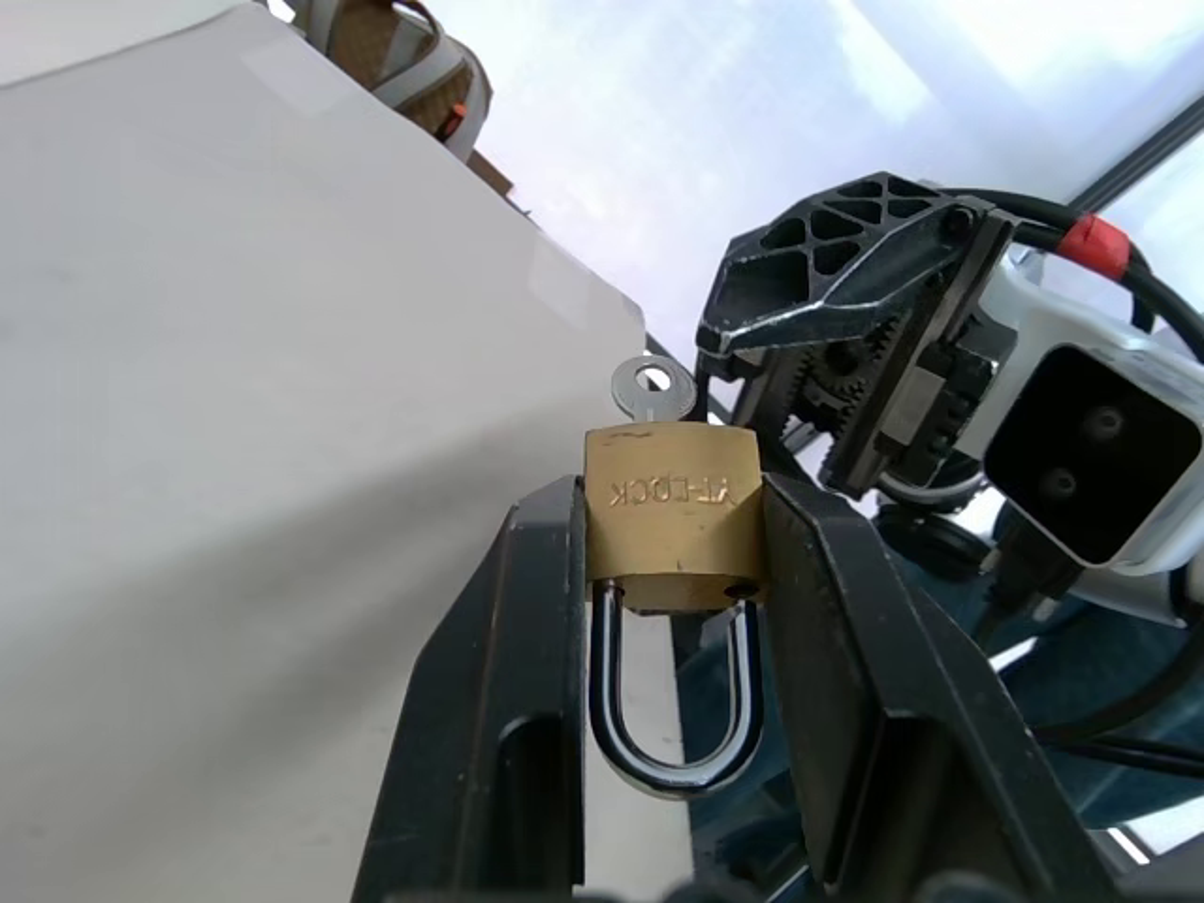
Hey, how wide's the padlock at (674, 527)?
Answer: about 2.2 cm
